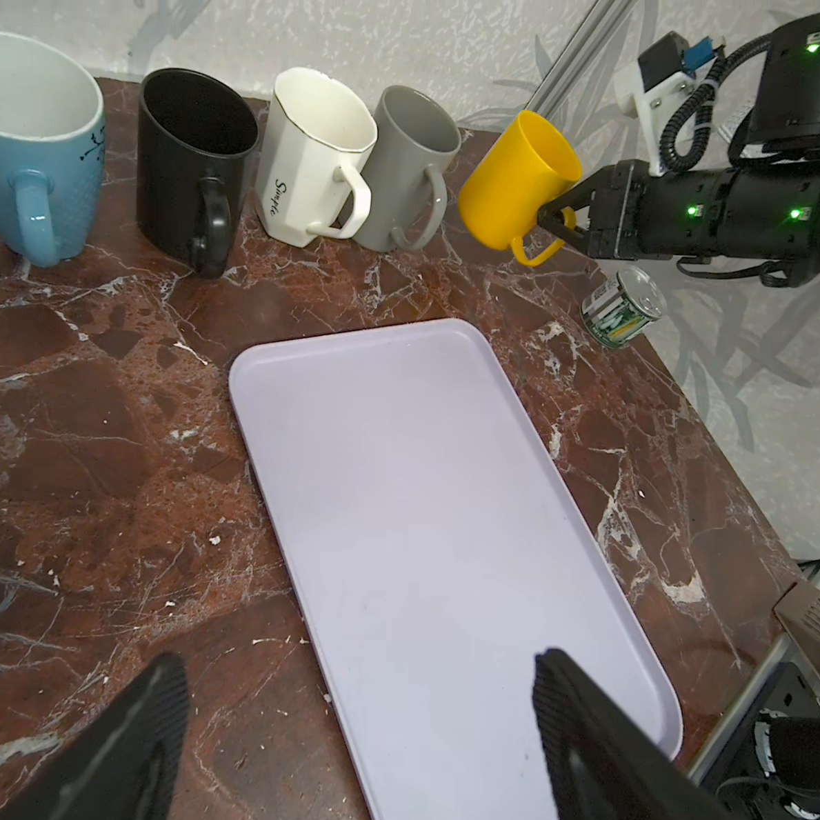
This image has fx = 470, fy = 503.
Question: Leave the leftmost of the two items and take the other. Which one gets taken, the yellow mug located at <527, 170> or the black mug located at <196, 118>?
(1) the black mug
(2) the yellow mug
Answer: (2)

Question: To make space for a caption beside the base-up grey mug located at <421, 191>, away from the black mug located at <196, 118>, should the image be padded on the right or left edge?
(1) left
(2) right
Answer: (2)

